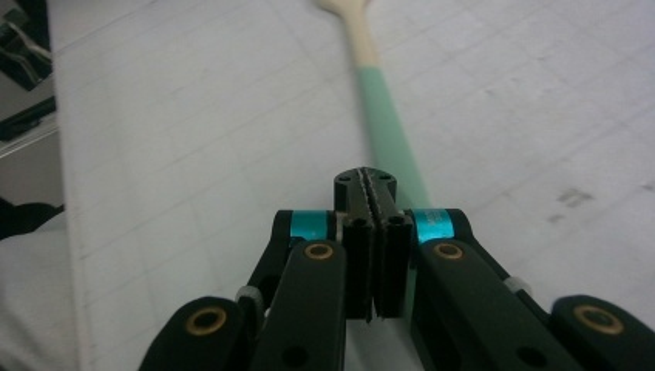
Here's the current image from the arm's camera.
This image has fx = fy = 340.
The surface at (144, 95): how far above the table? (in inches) It's 0.0 inches up.
